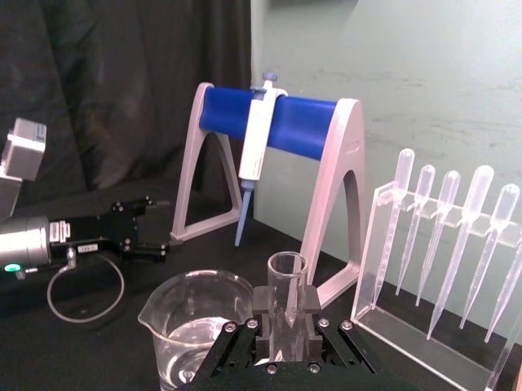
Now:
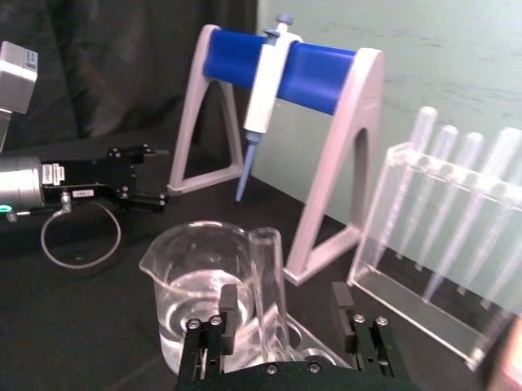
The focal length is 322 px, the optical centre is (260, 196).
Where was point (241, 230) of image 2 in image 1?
[236, 277]
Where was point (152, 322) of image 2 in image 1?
[153, 375]
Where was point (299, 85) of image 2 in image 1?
[287, 134]
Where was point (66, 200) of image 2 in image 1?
[71, 256]
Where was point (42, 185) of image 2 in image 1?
[49, 243]
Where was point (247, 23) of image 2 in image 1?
[241, 75]
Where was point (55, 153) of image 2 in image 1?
[64, 208]
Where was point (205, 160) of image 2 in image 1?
[208, 206]
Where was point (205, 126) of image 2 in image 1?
[207, 172]
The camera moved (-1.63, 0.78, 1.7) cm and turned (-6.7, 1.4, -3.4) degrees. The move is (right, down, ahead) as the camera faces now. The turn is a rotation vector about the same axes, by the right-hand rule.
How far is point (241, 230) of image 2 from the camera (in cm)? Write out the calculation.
Same point in image 1: (236, 277)
Lens distortion: small
Corrected for the turn = (236, 277) rotated by (6.7, -1.4, 3.4) degrees = (225, 236)
Parallax in x = 225 − 241 = -16 px
Pixels from centre = 225 − 260 = -35 px
Depth = (focal length × move right − pixels from centre × move ahead) ÷ parallax = (322 × (-1.63) − (-35) × 1.7) ÷ (-16) = (-524.86 − (-59.5)) ÷ (-16) = -465.36 ÷ (-16) = 29.1 cm
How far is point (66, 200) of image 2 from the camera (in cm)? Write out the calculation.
Same point in image 1: (71, 256)
Lens distortion: small
Corrected for the turn = (71, 256) rotated by (6.7, -1.4, 3.4) degrees = (61, 207)
Parallax in y = 207 − 200 = 7 px, too small to triangulate
Depth by eye ≈ 34.3 cm
